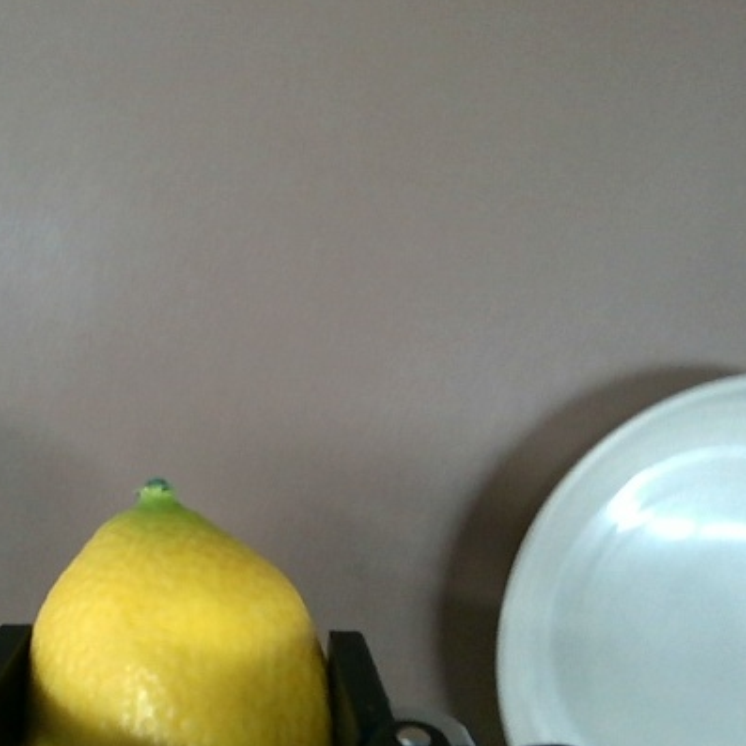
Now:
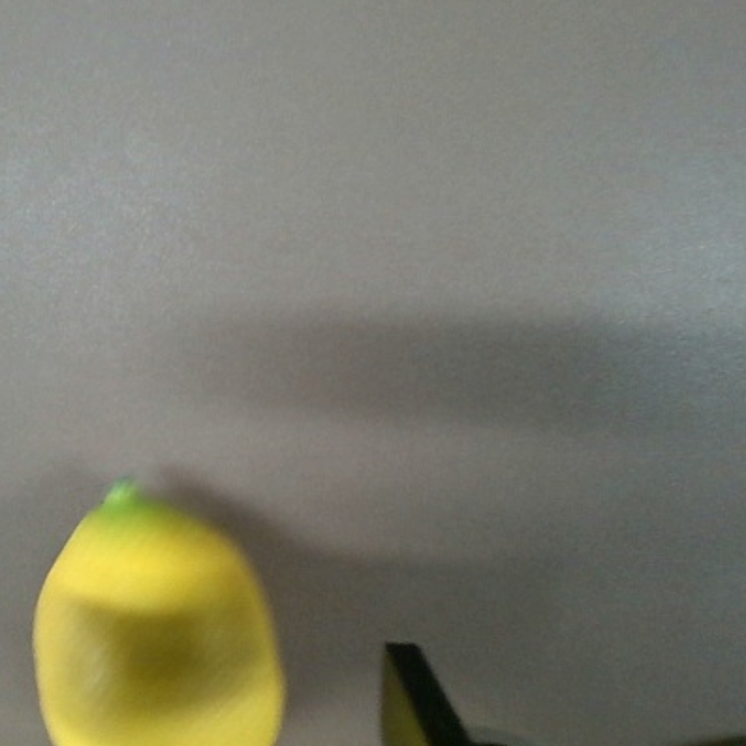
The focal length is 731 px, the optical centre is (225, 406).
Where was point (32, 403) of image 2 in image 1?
out of view
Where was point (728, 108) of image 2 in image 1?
[171, 234]
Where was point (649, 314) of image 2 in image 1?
[93, 377]
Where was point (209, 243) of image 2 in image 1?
out of view
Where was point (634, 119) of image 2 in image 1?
[102, 225]
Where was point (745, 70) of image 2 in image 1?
[186, 210]
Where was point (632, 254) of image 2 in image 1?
[86, 328]
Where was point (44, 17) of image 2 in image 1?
out of view
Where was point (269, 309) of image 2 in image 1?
out of view
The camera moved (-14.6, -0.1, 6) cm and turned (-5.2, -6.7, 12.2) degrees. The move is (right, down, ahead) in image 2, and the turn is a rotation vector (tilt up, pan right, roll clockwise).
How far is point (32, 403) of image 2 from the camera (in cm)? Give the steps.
In image 1: out of view, so can't triangulate
Depth by eye ≈ 23.1 cm
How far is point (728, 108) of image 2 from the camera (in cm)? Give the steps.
In image 1: (171, 234)
Lens distortion: small
With the camera's turn undone = (171, 234) rotated by (5.2, 6.7, -12.2) degrees = (213, 170)
Shift in x = 213 - 728 = -515 px
Pixels from centre = 213 - 225 = -12 px
Depth = (focal length × move right - pixels from centre × move ahead) / shift = (731 × (-14.6) - (-12) × 6) / (-515) = (-10672.6 - (-72)) / (-515) = -10600.6 / (-515) = 20.6 cm
